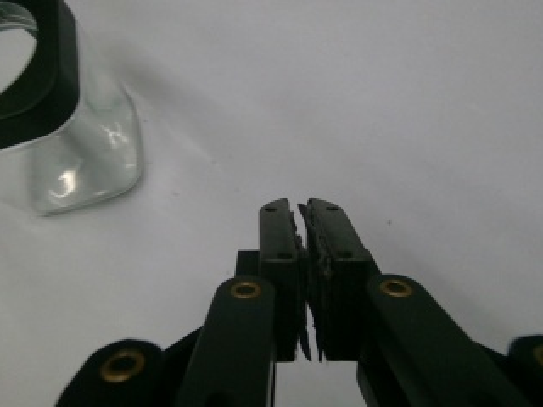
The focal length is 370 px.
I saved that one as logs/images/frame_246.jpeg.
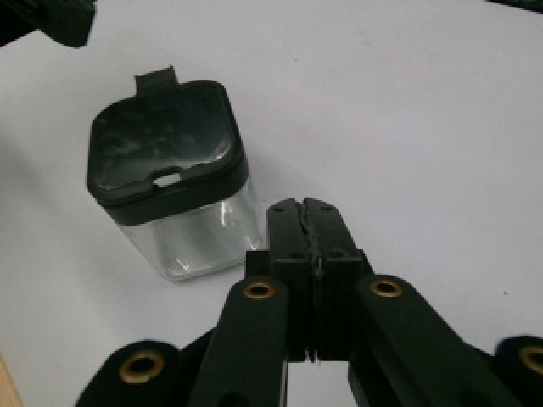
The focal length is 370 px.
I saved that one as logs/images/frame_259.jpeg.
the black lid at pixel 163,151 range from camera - 17cm.
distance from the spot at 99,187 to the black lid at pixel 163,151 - 3cm.
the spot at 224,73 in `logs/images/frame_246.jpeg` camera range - 23cm.
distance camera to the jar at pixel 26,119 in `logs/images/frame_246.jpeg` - 13cm.
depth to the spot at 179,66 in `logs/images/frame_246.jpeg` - 23cm.
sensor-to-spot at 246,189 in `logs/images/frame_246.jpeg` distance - 20cm.
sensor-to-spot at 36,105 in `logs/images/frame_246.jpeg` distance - 13cm.
